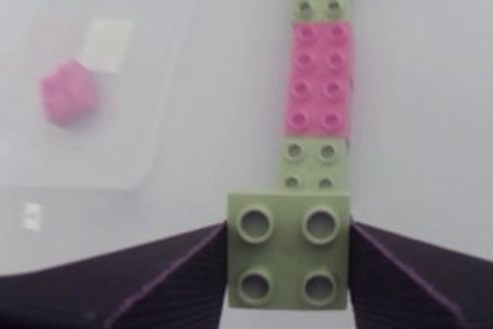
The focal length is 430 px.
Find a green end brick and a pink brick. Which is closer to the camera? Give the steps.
Green end brick: at (289, 227), depth ≈ 9.5 cm
Pink brick: at (323, 44), depth ≈ 22.1 cm
Depths: 9.5 < 22.1
Closer to the camera: green end brick
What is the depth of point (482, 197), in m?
0.202
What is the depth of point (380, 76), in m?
0.231
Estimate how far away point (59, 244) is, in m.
0.243
